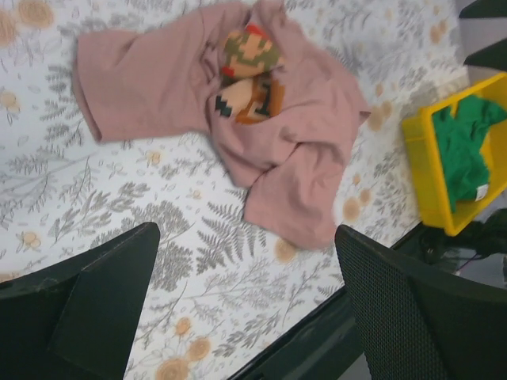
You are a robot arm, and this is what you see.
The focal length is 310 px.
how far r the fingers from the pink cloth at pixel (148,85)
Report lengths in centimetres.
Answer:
Approximately 26.5cm.
